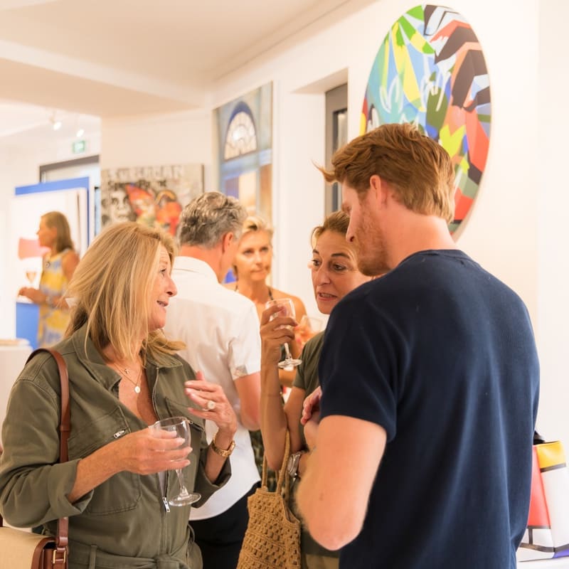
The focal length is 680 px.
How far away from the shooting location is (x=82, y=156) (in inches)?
372

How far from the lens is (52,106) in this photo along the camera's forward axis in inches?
227

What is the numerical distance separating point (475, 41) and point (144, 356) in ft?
5.65

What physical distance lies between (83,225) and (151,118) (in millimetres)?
3080

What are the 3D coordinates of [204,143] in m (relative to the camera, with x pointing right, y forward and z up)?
(-0.67, 5.69, 1.17)

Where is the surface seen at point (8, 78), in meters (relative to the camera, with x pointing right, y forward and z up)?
(-2.05, 5.11, 1.54)

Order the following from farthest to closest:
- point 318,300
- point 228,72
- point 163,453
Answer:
point 228,72 → point 318,300 → point 163,453

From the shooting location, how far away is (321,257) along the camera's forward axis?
2033mm

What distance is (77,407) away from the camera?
1.64m

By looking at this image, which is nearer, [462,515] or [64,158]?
[462,515]

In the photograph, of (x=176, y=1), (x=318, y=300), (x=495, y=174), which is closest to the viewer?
(x=318, y=300)

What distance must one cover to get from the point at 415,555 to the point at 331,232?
3.52 feet

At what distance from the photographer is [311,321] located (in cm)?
233

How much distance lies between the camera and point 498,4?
2.49m

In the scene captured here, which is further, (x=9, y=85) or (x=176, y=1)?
(x=9, y=85)

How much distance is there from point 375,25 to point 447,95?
2.87 feet

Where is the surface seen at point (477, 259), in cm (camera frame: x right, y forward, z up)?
(72, 257, 9)

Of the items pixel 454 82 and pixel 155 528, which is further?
pixel 454 82

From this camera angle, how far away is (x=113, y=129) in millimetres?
6211

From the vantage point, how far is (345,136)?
4266mm

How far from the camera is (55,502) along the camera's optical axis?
151 cm

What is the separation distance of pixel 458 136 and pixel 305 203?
1857mm

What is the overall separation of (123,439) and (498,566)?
0.82 m
